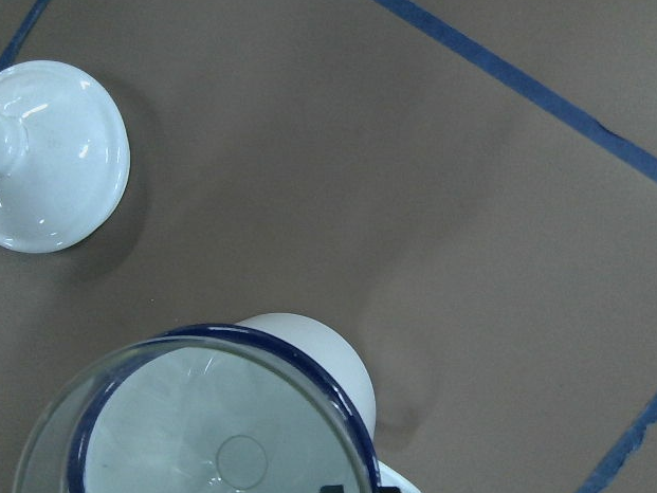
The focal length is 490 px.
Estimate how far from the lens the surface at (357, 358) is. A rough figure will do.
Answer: 25 centimeters
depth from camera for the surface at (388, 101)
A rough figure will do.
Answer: 26 centimeters
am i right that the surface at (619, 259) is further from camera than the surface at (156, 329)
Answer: no
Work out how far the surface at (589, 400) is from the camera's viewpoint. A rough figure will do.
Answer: 24 centimeters
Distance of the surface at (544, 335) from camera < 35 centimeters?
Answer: yes
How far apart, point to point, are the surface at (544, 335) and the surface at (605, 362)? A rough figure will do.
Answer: 3 centimeters
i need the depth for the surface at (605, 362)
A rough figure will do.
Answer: 24 centimeters
